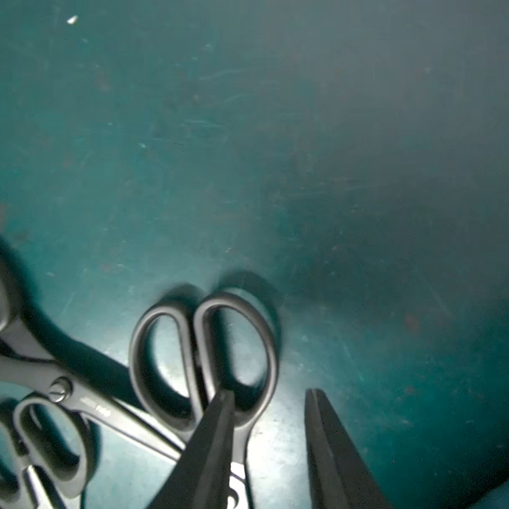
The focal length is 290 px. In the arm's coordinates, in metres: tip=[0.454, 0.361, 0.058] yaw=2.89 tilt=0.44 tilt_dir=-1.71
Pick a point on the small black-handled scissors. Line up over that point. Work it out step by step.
Small black-handled scissors: pixel (33, 453)
Where the gripper would land: (263, 369)
Gap right in the image ≈ -0.113 m
Gap up in the image ≈ -0.043 m
Image right, in the arm's axes = (cos(yaw), sin(yaw)) = (cos(2.89), sin(2.89)) = (-0.969, 0.249)
Image up, in the arm's axes = (-sin(yaw), cos(yaw)) = (-0.249, -0.969)
Move = gap right · image right + gap up · image up = -0.113 · (-0.969, 0.249) + (-0.043) · (-0.249, -0.969) = (0.120, 0.014) m
Target = tip + move = (0.454, 0.361) + (0.120, 0.014) = (0.574, 0.375) m
Distance to move = √(0.120² + 0.014²) = 0.121 m
Lined up to begin with (within 0.02 m)? 0.121 ≥ 0.02, so no
